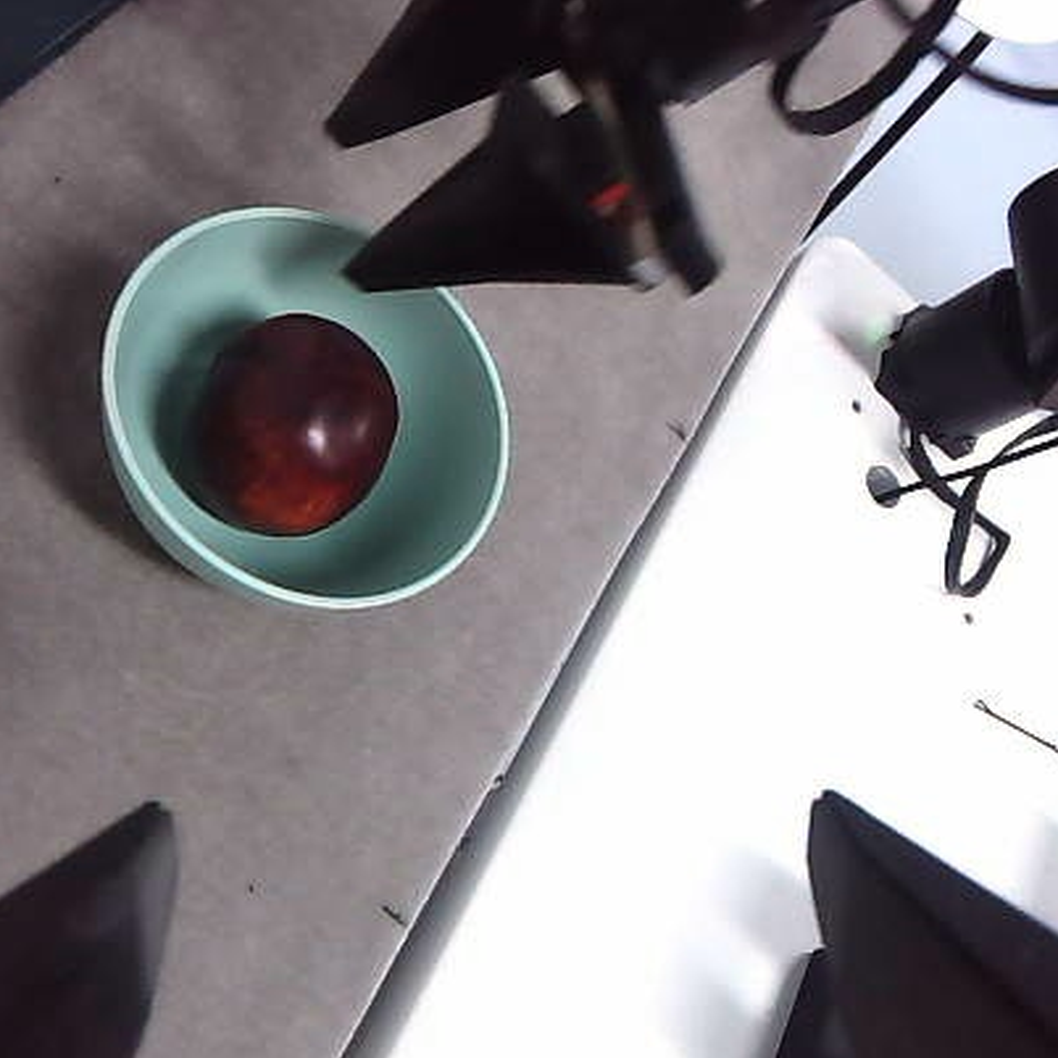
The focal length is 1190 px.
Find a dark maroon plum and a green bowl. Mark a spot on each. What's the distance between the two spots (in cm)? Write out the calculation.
Dark maroon plum: pixel (298, 409), depth ≈ 33.4 cm
Green bowl: pixel (240, 267), depth ≈ 36.2 cm
Gap across the image ≈ 5.1 cm
Depth gap = 36.2 - 33.4 = 2.8 cm
Straight-line distance = sqrt(gap across the image^2 + depth gap^2) = sqrt(5.1^2 + 2.8^2) = 5.8 cm
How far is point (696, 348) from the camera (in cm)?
49.8
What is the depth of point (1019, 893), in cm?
50.1
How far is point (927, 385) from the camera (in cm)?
52.5
